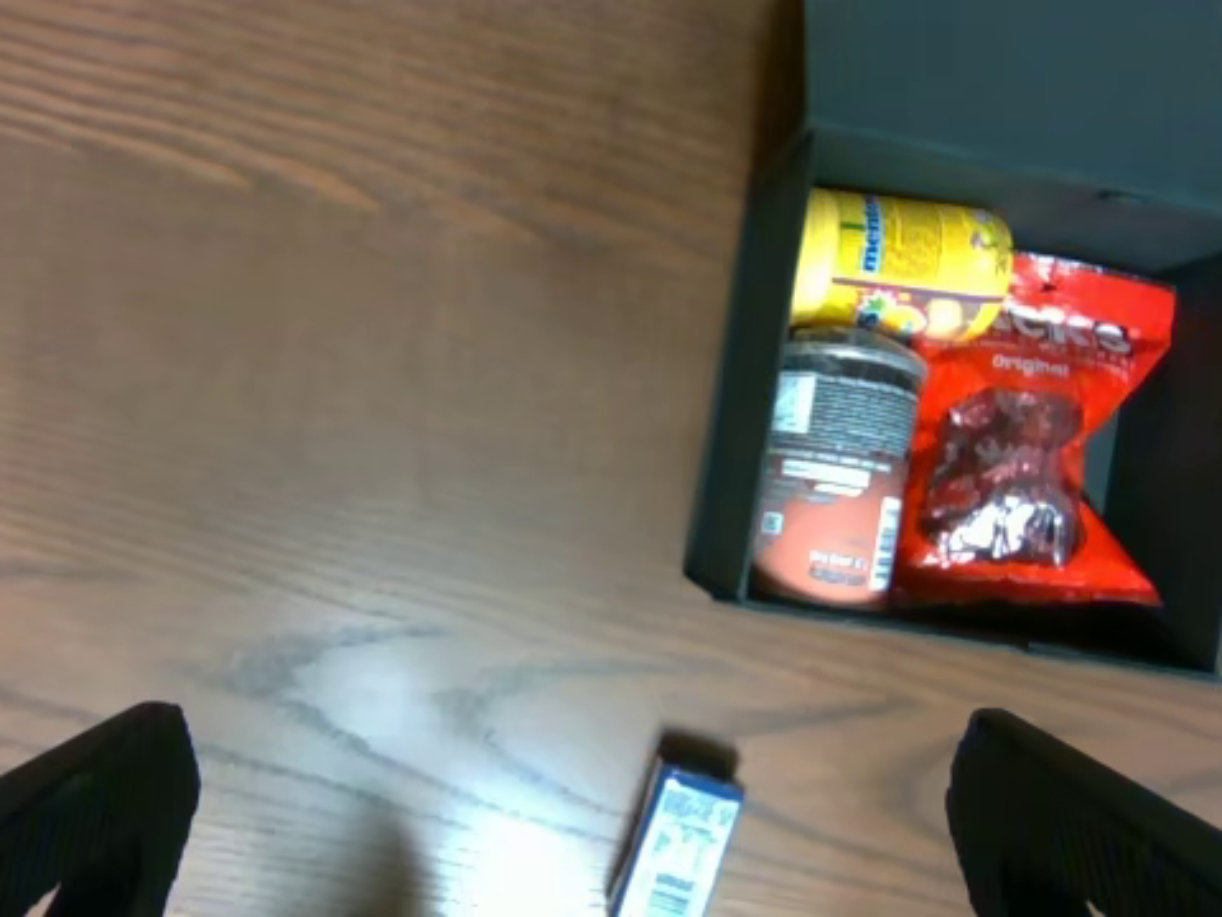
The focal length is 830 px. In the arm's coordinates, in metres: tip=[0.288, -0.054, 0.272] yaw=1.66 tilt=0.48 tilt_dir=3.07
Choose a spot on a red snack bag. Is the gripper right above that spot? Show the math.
Red snack bag: pixel (1004, 538)
Where the gripper would land: (510, 542)
Error right in the picture ≈ 0.205 m
Error up in the picture ≈ 0.006 m
Picture right, in the arm's axes = (cos(yaw), sin(yaw)) = (cos(1.66), sin(1.66)) = (-0.089, 0.996)
Picture up, in the arm's axes = (-sin(yaw), cos(yaw)) = (-0.996, -0.089)
Move = error right × picture right + error up × picture up = 0.205 × (-0.089, 0.996) + 0.006 × (-0.996, -0.089) = (-0.024, 0.204) m
Goal = tip + move = (0.288, -0.054) + (-0.024, 0.204) = (0.264, 0.150) m
Length of the move = √((-0.024)² + 0.204²) = 0.205 m
Lined up (within 0.02 m)? 0.205 ≥ 0.02, so no
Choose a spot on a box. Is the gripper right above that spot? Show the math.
Box: pixel (1065, 113)
Where the gripper would land: (510, 542)
Error right in the picture ≈ 0.207 m
Error up in the picture ≈ 0.171 m
Picture right, in the arm's axes = (cos(yaw), sin(yaw)) = (cos(1.66), sin(1.66)) = (-0.089, 0.996)
Picture up, in the arm's axes = (-sin(yaw), cos(yaw)) = (-0.996, -0.089)
Move = error right × picture right + error up × picture up = 0.207 × (-0.089, 0.996) + 0.171 × (-0.996, -0.089) = (-0.189, 0.191) m
Goal = tip + move = (0.288, -0.054) + (-0.189, 0.191) = (0.099, 0.137) m
Length of the move = √((-0.189)² + 0.191²) = 0.269 m
Lined up (within 0.02 m)? 0.269 ≥ 0.02, so no
